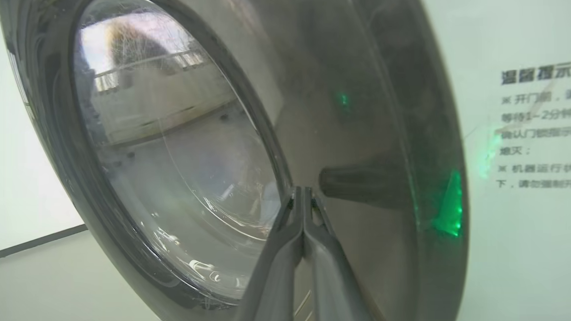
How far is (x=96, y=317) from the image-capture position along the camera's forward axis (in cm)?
69.1

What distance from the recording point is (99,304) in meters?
0.739

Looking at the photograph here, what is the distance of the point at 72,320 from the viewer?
0.700 m

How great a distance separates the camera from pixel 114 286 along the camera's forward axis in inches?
31.38

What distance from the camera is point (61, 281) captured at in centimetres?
87.7

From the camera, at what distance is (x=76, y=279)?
0.870 meters
